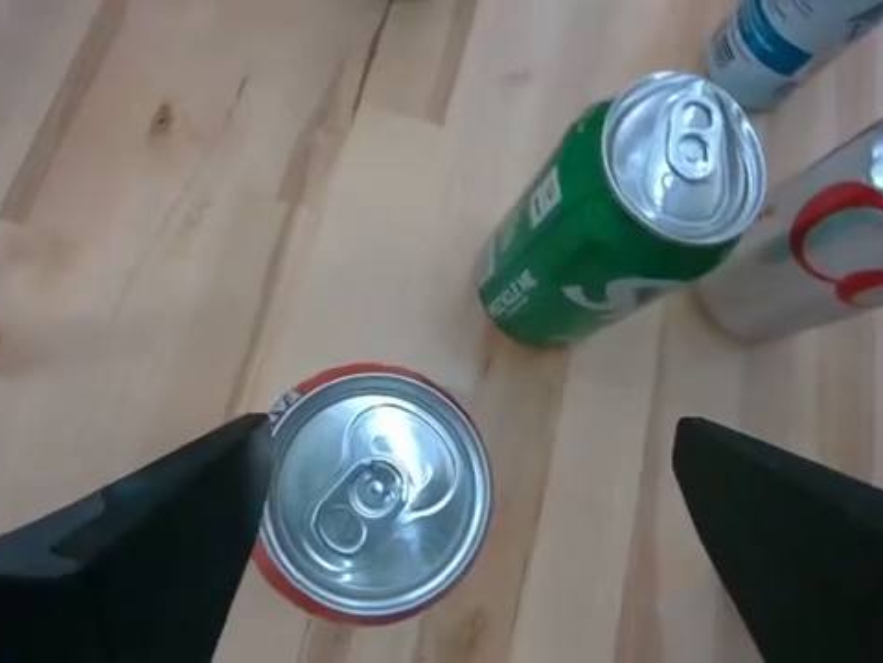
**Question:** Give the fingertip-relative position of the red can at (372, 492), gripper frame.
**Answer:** Left: 2.1 centimetres, down: 2.4 centimetres, forward: 1.8 centimetres

